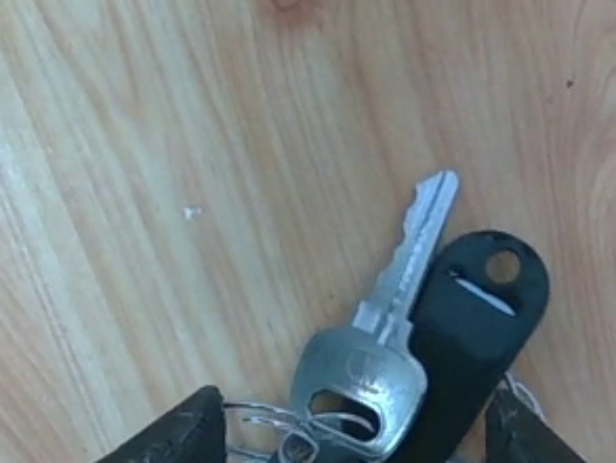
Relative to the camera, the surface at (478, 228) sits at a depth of 16.4 cm.
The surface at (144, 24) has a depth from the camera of 16.8 cm.
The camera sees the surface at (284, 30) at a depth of 16.6 cm.
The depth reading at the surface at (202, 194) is 16.8 cm.
